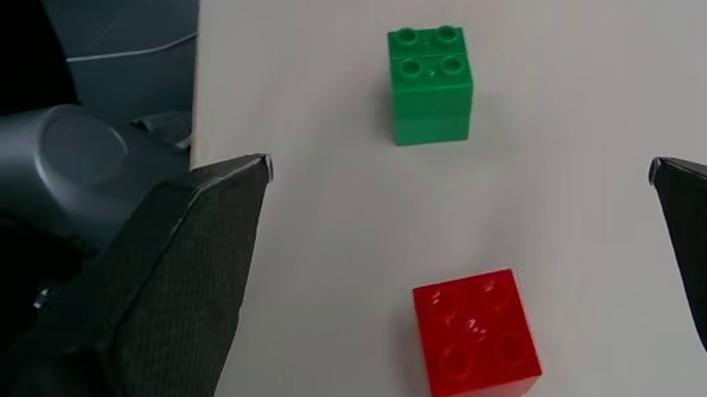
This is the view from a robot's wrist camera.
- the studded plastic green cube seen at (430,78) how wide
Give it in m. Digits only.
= 0.028
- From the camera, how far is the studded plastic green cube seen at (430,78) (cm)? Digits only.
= 19.6
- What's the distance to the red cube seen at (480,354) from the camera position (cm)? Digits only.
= 14.5
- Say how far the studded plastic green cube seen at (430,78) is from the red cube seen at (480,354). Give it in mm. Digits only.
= 95
